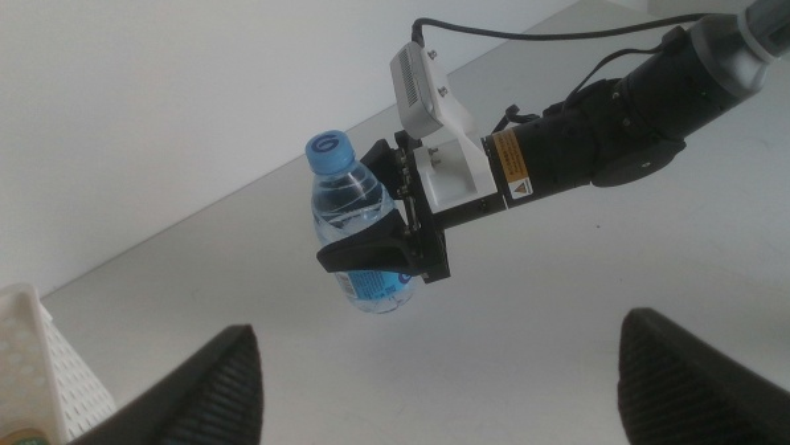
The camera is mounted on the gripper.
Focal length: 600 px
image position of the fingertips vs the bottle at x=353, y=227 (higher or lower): Lower.
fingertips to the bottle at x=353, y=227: 30.3 cm.
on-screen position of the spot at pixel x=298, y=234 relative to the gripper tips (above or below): Above.
